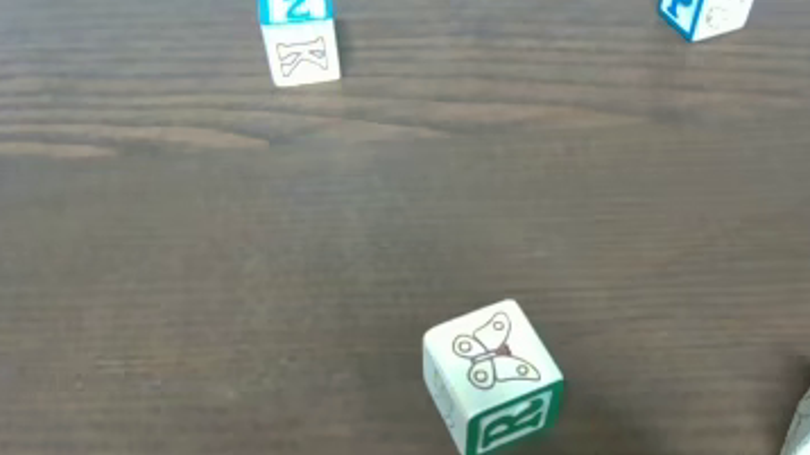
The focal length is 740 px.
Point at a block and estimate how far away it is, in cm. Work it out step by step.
Pixel: (492, 374)
Endpoints: (466, 315), (519, 440)
Size in pixels = √((519 − 466)² + (440 − 315)²) = 136 px
True size ≈ 3.9 cm
Distance from the camera = focal length × true size ÷ size in pixels = 740 × 3.9 ÷ 136 = 21.2 cm
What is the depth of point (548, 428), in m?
0.223
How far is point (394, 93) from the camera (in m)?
0.318
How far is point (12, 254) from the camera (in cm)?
26.4
